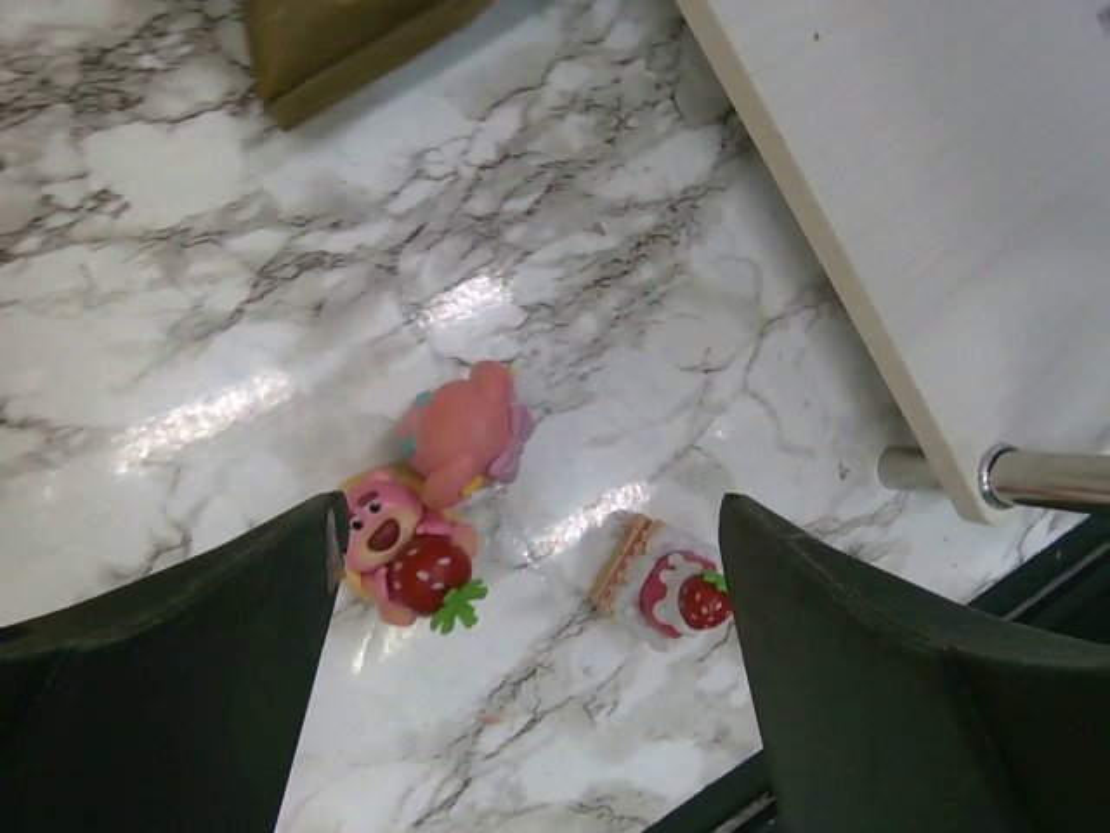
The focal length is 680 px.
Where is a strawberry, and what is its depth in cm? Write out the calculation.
Pixel: (703, 594)
Opposite edges: (698, 574), (707, 629)
Size in pixels = √((707 - 698)² + (629 - 574)²) = 56 px
Real size ≈ 2.2 cm
Depth = focal length × real size / size in pixels = 680 × 2.2 / 56 = 26.7 cm
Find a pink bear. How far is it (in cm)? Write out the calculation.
Pixel: (469, 429)
Opposite edges: (408, 459), (526, 408)
Size in pixels = √((526 - 408)² + (459 - 408)²) = 129 px
Real size ≈ 4.9 cm
Depth = focal length × real size / size in pixels = 680 × 4.9 / 129 = 25.8 cm
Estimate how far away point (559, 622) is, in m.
0.317
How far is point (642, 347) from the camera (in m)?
0.329
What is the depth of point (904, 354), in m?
0.296
